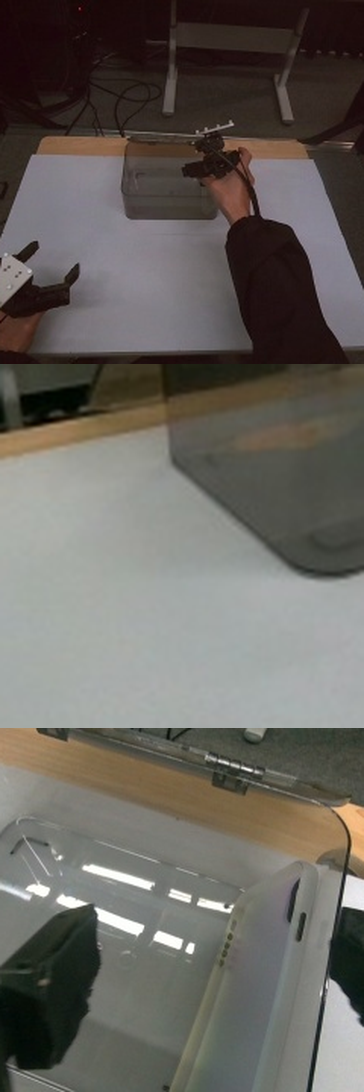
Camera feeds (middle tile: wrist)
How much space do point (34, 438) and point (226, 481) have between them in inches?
7.14

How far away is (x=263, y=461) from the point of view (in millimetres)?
305

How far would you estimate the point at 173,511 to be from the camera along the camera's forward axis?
36.3 cm

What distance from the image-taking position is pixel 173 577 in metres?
0.310

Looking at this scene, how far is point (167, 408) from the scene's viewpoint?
39.5 cm

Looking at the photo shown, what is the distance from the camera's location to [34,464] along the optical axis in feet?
1.394

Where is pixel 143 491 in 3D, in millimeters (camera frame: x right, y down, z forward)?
(-20, -29, 385)

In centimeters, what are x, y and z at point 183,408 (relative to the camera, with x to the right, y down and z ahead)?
(0.1, -7.0, 37.5)

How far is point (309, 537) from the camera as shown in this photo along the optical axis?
0.958 feet

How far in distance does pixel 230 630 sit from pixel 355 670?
51 millimetres

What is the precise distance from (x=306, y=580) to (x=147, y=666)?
0.082 meters

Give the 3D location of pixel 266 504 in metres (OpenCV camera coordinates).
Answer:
(0.037, -0.018, 0.313)

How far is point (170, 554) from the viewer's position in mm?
327

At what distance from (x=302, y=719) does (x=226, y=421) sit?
15.3 cm

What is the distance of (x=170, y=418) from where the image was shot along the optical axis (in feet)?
1.297

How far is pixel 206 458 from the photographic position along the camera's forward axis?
36.3cm
